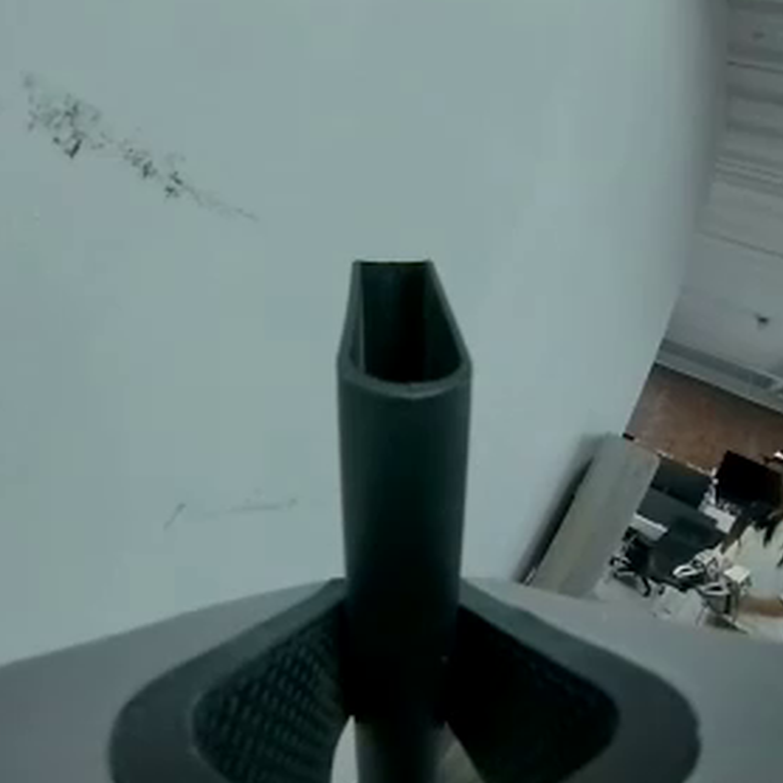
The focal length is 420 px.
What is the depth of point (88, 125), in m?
0.11
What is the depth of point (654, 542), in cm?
280.8
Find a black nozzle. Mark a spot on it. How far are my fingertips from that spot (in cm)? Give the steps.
Where the fingertips would meet: pixel (430, 577), depth ~ 11.0 cm
Black nozzle: pixel (404, 364), depth ~ 10.3 cm
Forward = object depth - fingertip depth = 10.3 - 11.0 = -0.7 cm
Right of the fingertips ~ -0.7 cm
Down from the fingertips ~ -5.8 cm
Total distance = sqrt(forward**2 + right**2 + down**2) = sqrt((-0.7)**2 + (-0.7)**2 + (-5.8)**2) = 5.9 cm
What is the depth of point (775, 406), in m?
4.50
